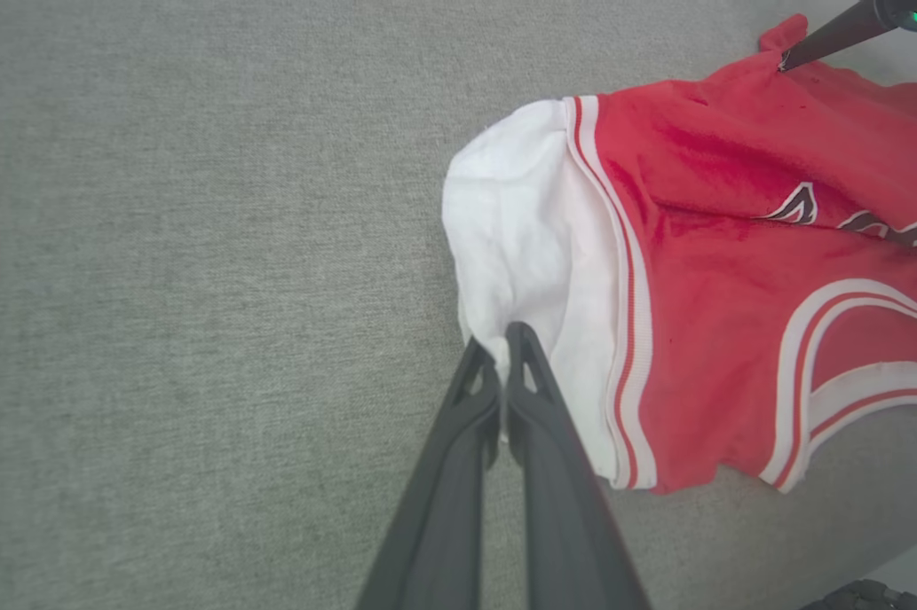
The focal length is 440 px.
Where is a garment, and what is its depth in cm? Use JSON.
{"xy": [675, 211], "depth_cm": 20.2}
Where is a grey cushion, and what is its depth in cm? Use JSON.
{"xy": [209, 344], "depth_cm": 14.0}
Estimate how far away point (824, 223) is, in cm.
22.1
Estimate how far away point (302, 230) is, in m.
0.162
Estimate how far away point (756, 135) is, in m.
0.204
